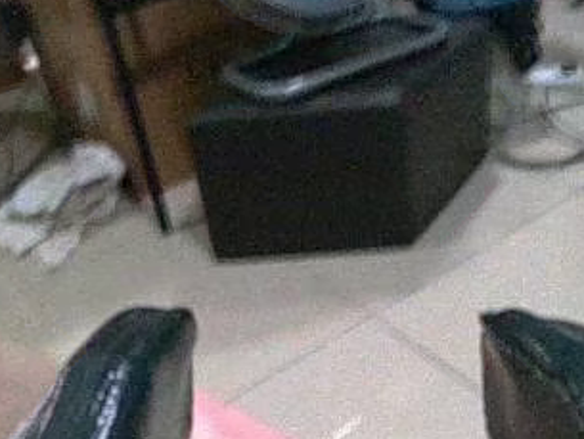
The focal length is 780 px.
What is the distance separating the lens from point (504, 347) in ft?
0.313

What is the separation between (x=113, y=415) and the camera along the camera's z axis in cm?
7.0

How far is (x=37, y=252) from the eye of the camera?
4.944 ft

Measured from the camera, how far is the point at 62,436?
0.067m

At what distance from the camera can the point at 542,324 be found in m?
0.098

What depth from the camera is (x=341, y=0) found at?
1279mm

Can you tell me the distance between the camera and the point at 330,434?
1.057m

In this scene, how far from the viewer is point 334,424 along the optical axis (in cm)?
106.9

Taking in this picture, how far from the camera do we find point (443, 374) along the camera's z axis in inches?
44.05
